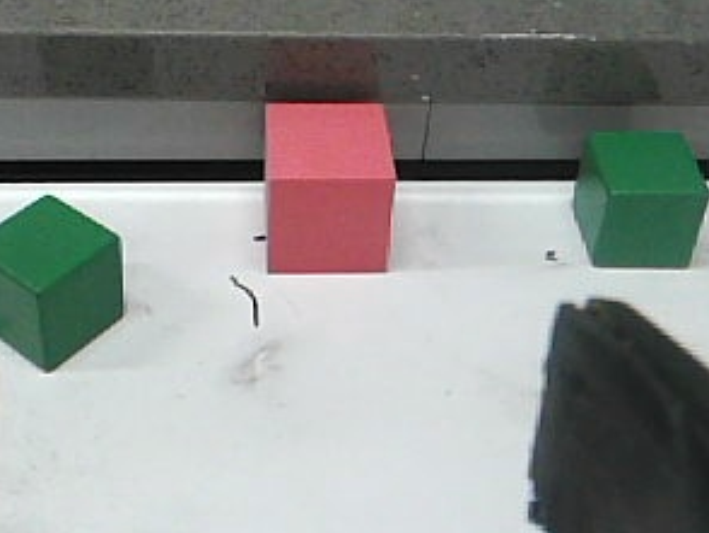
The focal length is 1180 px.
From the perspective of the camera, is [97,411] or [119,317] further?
[119,317]

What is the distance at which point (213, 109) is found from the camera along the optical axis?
0.599m

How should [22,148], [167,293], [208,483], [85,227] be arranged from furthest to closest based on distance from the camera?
[22,148] → [167,293] → [85,227] → [208,483]

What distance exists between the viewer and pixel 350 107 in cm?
58.1

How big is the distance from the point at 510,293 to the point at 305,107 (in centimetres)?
13.4

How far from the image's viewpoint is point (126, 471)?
0.491 meters

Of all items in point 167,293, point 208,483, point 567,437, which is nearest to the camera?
point 567,437

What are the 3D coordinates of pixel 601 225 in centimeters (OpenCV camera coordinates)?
(11.9, -2.0, 58.3)

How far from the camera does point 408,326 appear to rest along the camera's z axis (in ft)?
1.841

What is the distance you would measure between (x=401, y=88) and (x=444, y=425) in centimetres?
17.3

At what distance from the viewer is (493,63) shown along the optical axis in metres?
0.587

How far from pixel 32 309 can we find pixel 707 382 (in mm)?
437

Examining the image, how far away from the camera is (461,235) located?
61.1cm

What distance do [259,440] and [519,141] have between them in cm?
22.3

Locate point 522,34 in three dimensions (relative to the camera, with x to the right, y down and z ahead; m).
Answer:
(0.083, -0.114, 0.579)

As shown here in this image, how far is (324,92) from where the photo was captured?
0.593 m

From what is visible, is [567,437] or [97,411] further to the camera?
[97,411]

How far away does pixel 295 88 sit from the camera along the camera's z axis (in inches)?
23.26

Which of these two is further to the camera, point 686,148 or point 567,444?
point 686,148

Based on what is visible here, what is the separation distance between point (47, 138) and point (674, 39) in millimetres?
322

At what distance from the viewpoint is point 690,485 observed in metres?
0.091

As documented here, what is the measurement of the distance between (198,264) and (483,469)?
6.68 inches

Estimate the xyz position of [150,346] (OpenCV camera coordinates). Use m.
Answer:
(-0.092, 0.036, 0.540)
